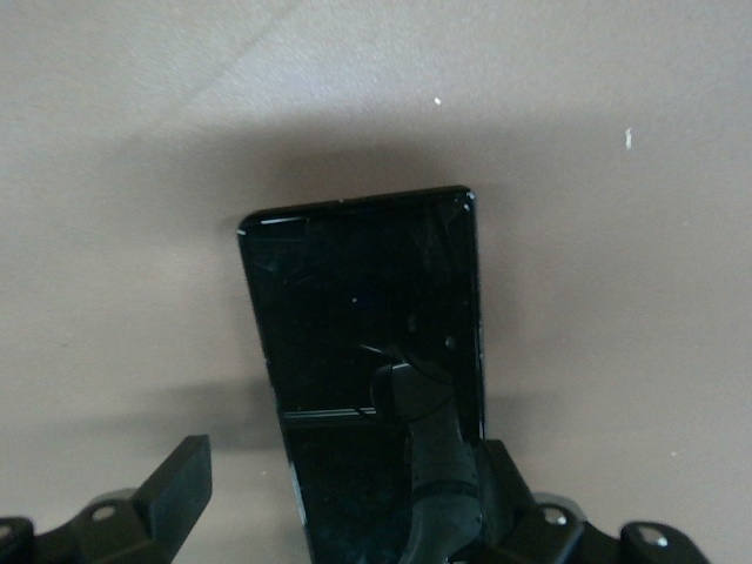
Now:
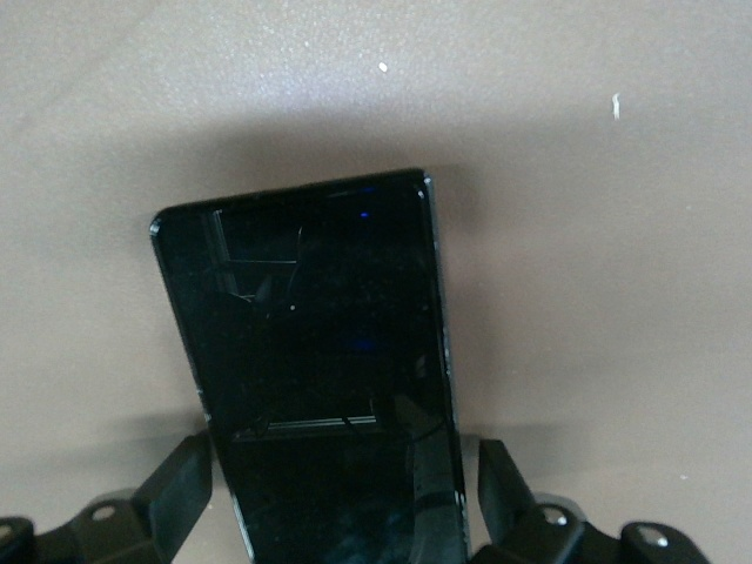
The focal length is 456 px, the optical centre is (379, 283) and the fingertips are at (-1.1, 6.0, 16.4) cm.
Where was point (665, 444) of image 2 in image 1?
[643, 416]
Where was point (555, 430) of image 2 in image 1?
[540, 398]
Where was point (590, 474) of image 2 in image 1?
[570, 440]
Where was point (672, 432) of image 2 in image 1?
[650, 405]
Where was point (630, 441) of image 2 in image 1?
[609, 412]
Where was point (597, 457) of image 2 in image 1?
[577, 425]
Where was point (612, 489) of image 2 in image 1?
[590, 454]
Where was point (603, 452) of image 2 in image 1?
[583, 421]
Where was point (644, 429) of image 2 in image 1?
[625, 401]
